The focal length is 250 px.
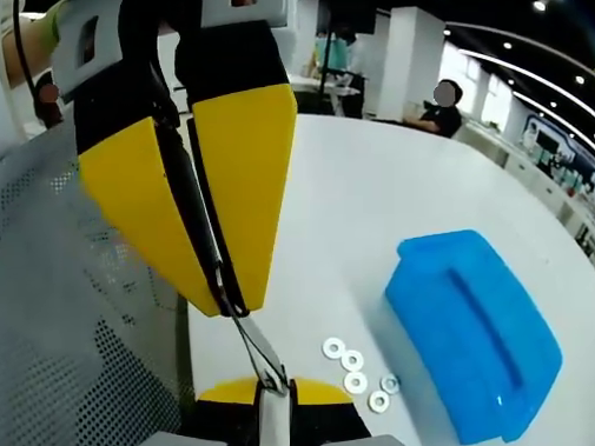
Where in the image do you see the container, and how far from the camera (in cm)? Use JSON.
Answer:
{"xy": [471, 332], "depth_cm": 17.1}

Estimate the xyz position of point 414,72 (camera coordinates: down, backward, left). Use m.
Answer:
(-2.361, -3.009, -1.814)

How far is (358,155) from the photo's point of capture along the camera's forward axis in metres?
0.471

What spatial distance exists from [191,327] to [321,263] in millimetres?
125

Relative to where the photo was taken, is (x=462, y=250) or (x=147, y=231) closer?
(x=147, y=231)

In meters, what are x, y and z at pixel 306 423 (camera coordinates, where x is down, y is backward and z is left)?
(0.062, -0.060, -0.005)

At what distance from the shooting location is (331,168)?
396 mm

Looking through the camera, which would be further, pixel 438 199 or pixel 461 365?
pixel 438 199

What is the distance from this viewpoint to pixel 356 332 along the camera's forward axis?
17.0 centimetres

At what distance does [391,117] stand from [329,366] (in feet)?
13.949

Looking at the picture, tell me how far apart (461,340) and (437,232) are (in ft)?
0.672

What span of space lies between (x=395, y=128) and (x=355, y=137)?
0.984 ft

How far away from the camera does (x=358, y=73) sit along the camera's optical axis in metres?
1.648

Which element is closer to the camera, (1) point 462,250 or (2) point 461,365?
(2) point 461,365

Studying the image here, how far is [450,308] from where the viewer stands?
0.192 meters

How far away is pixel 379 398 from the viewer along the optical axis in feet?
0.423

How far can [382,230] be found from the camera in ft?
0.915

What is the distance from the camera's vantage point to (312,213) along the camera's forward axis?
0.937 ft
